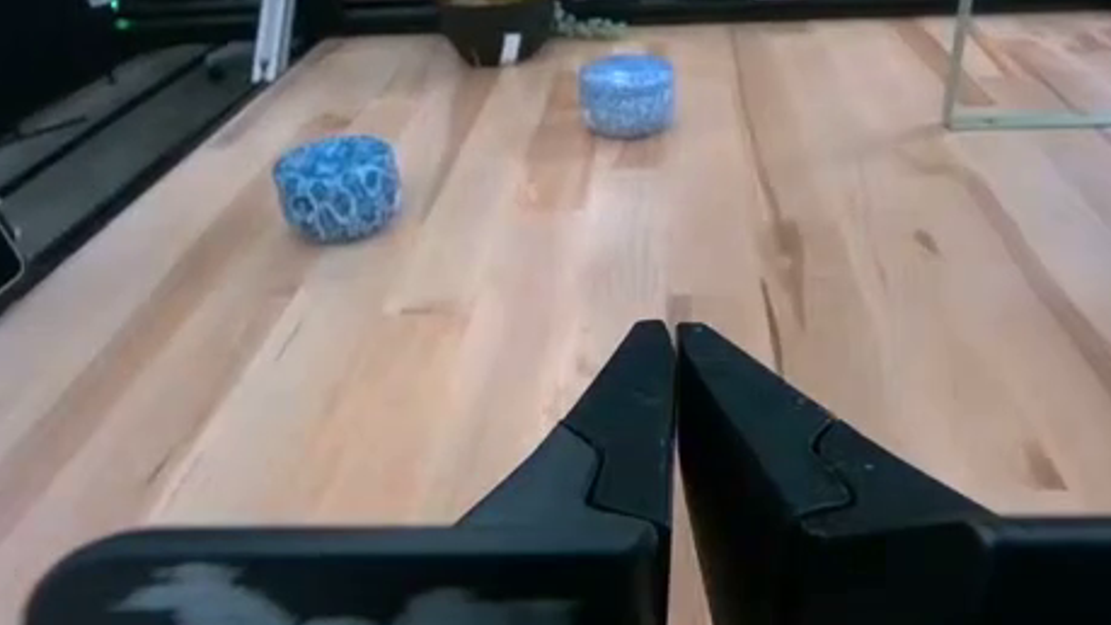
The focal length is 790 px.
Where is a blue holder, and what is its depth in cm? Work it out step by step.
Position in the image: (337, 175)
Endpoints: (282, 202), (397, 176)
Size in pixels = √((397 − 282)² + (202 − 176)²) = 118 px
Actual size ≈ 5.9 cm
Distance from the camera = focal length × actual size / size in pixels = 790 × 5.9 / 118 = 39.5 cm
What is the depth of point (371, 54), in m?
0.69
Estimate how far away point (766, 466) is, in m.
0.07
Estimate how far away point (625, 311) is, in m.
0.35
